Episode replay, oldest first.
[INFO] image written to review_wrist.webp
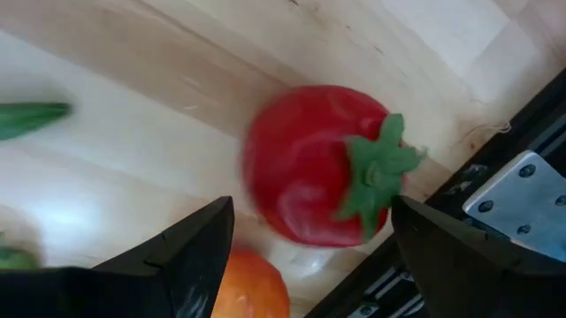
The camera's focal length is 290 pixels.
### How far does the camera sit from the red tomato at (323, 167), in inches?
3.9 in

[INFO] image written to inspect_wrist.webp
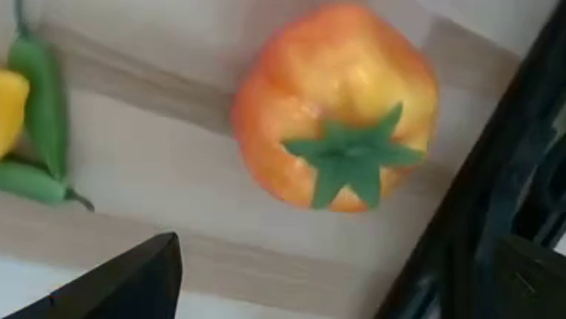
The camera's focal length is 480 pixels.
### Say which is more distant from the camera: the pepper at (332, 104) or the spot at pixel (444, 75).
The spot at pixel (444, 75)

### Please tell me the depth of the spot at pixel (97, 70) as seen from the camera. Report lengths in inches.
7.9 in

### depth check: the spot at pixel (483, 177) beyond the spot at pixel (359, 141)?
Yes

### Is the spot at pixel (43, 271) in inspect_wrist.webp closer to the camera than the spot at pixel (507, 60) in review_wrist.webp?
No

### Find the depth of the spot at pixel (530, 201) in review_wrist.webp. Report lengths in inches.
7.2 in

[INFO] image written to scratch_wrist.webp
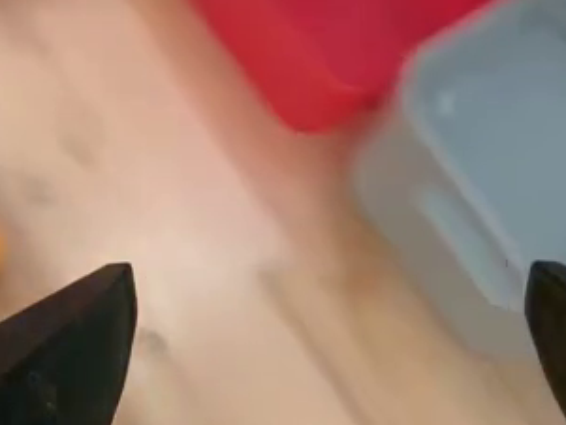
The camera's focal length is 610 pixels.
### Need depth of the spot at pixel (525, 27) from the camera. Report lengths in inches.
12.8 in

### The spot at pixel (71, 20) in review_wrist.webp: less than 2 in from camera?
No

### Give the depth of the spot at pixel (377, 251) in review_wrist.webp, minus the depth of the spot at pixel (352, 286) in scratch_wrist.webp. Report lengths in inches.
-2.4 in

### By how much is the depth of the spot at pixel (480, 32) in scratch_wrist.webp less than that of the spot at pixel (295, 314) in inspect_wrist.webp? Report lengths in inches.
1.5 in

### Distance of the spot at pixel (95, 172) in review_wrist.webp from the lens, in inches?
5.5 in

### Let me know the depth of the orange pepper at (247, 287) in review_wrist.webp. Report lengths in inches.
6.1 in

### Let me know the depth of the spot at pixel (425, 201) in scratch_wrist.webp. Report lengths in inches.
9.4 in

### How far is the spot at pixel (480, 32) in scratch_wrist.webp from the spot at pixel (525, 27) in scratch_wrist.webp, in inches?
4.0 in

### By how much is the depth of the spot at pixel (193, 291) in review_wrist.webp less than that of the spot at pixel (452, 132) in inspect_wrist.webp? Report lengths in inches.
7.1 in

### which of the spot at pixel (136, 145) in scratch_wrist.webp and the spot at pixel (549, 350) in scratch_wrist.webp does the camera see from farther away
The spot at pixel (136, 145) in scratch_wrist.webp

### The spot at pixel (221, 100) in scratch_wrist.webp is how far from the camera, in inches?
11.3 in

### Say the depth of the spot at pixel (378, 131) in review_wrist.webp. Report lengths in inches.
4.0 in

